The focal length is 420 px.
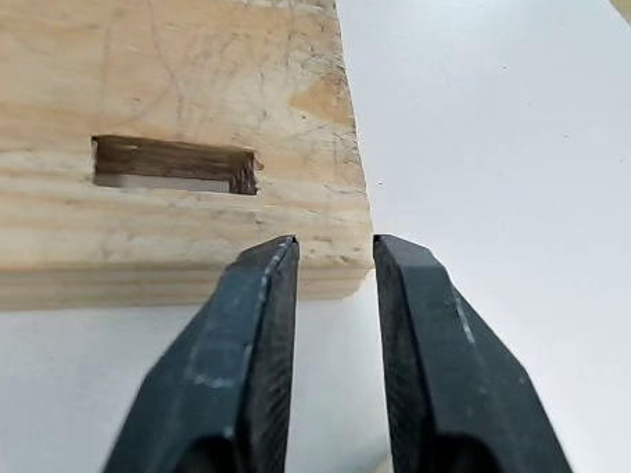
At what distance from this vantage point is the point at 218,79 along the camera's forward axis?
123 millimetres

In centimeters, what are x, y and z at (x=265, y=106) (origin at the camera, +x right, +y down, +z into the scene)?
(-1.5, -3.9, 12.5)

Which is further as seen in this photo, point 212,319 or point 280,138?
point 280,138

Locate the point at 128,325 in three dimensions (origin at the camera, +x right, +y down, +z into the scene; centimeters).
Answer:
(-4.9, 2.3, 11.2)

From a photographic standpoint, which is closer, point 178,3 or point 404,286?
point 404,286

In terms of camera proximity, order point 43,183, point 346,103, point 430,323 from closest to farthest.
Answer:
point 430,323
point 43,183
point 346,103

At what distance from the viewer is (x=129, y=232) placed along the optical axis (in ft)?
0.33

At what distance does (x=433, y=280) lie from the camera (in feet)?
0.24

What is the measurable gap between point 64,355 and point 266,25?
11.2cm

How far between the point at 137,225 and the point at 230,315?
47 millimetres

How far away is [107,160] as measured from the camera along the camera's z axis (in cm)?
11.3

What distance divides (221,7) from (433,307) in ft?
0.39

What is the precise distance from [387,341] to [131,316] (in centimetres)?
7.0

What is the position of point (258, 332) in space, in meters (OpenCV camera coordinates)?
(-0.009, 0.015, 0.065)

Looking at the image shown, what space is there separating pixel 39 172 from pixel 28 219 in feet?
0.04

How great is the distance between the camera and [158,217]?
10.4 cm

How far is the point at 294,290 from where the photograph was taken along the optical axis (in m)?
0.10

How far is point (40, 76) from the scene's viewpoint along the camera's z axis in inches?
4.24

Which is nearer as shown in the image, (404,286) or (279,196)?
(404,286)

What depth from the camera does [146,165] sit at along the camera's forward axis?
0.12 m

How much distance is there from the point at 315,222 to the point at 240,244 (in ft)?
0.07

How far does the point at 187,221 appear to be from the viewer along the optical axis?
0.347ft

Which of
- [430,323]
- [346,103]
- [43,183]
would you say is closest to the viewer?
[430,323]
